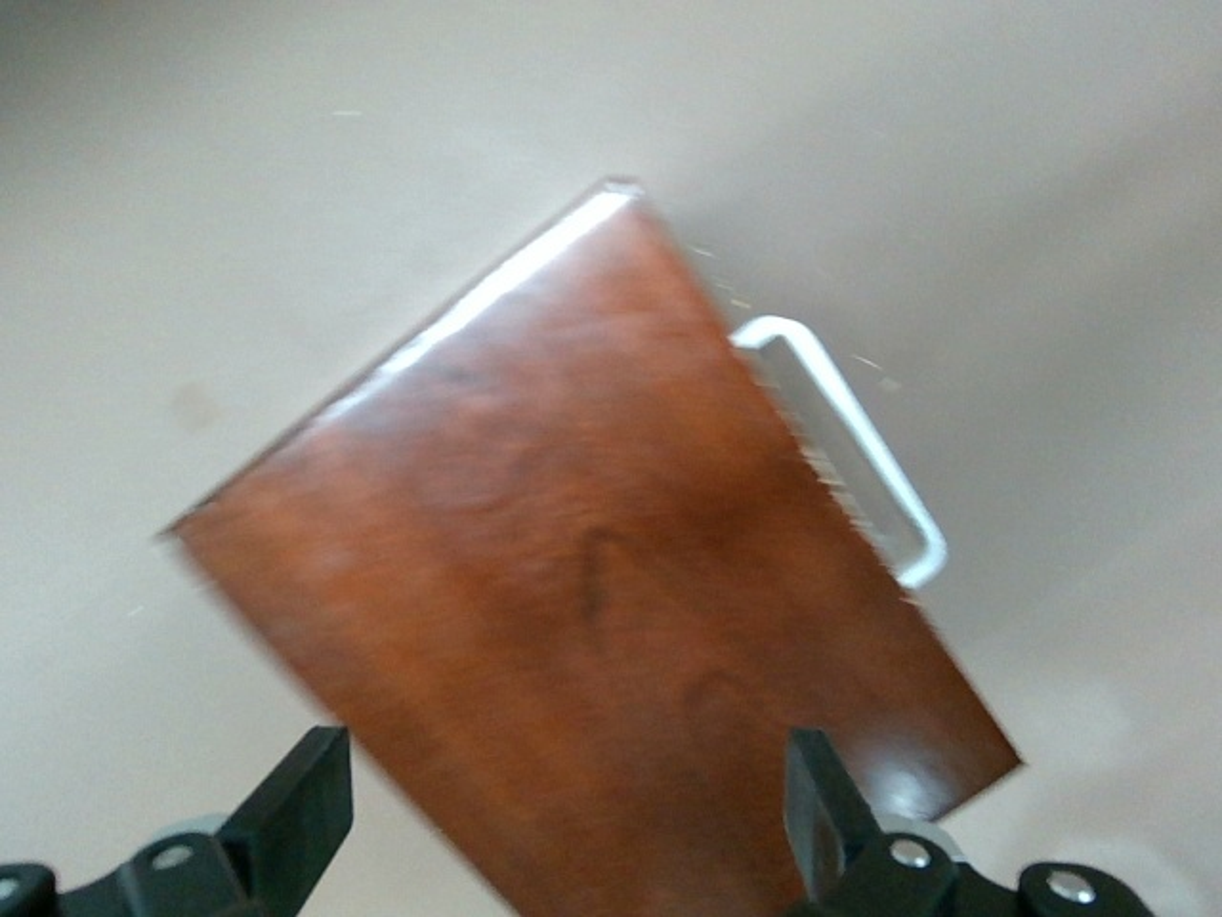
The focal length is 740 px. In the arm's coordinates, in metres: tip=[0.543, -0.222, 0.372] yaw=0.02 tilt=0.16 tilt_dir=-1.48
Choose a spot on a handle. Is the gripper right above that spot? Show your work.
Handle: at (766, 329)
Spot straight below the gripper: (588, 512)
Error right in the picture ≈ 0.093 m
Error up in the picture ≈ 0.073 m
Picture right, in the arm's axes = (cos(yaw), sin(yaw)) = (cos(0.02), sin(0.02)) = (1.000, 0.020)
Picture up, in the arm's axes = (-sin(yaw), cos(yaw)) = (-0.020, 1.000)
Move = error right · picture right + error up · picture up = 0.093 · (1.000, 0.020) + 0.073 · (-0.020, 1.000) = (0.092, 0.075) m
New position = tip + move = (0.543, -0.222) + (0.092, 0.075) = (0.635, -0.147) m
Distance to move = √(0.092² + 0.075²) = 0.119 m
Lined up (within 0.02 m)? 0.119 ≥ 0.02, so no
